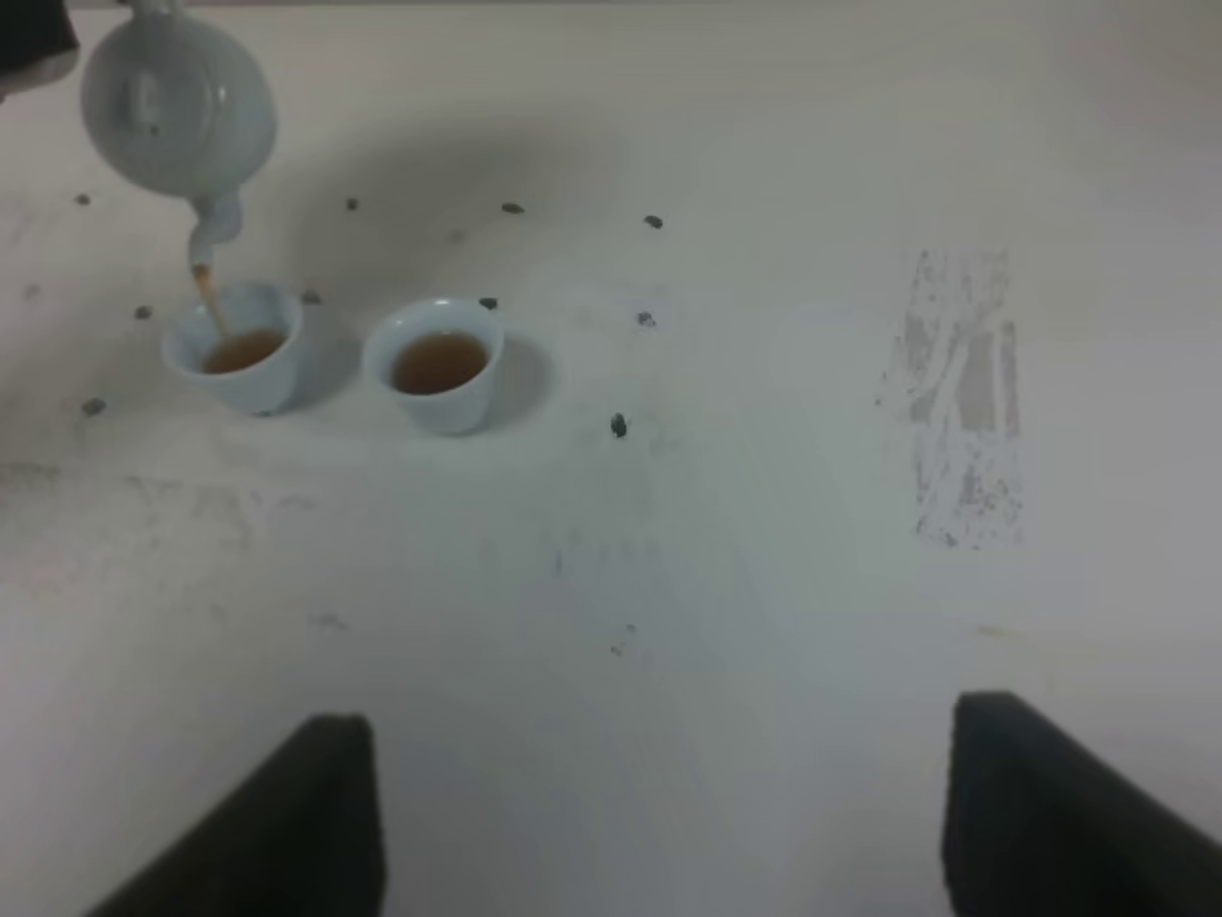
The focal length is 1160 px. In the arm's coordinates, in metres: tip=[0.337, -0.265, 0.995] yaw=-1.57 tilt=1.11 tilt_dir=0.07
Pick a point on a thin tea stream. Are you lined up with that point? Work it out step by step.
Thin tea stream: at (209, 295)
Where the gripper would land if lowered straight down: below the image
Offset right in the image: about -0.185 m
Offset up in the image: about 0.314 m
Image right, in the arm's axes = (cos(yaw), sin(yaw)) = (cos(-1.57), sin(-1.57)) = (0.001, -1.000)
Image up, in the arm's axes = (-sin(yaw), cos(yaw)) = (1.000, 0.001)
Move = offset right * image right + offset up * image up = -0.185 * (0.001, -1.000) + 0.314 * (1.000, 0.001) = (0.314, 0.185) m
New position = tip + move = (0.337, -0.265) + (0.314, 0.185) = (0.651, -0.080) m
Distance to move = sqrt(0.314^2 + 0.185^2) = 0.364 m
Lined up (within 0.02 m)? 0.364 >= 0.02, so no
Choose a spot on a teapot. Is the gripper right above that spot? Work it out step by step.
Teapot: at (178, 113)
Where the gripper would land if lowered straight down: below the image
Offset right in the image: about -0.169 m
Offset up in the image: about 0.322 m
Image right, in the arm's axes = (cos(yaw), sin(yaw)) = (cos(-1.57), sin(-1.57)) = (0.001, -1.000)
Image up, in the arm's axes = (-sin(yaw), cos(yaw)) = (1.000, 0.001)
Move = offset right * image right + offset up * image up = -0.169 * (0.001, -1.000) + 0.322 * (1.000, 0.001) = (0.322, 0.169) m
New position = tip + move = (0.337, -0.265) + (0.322, 0.169) = (0.659, -0.096) m
Distance to move = sqrt(0.322^2 + 0.169^2) = 0.364 m
Lined up (within 0.02 m)? 0.364 >= 0.02, so no
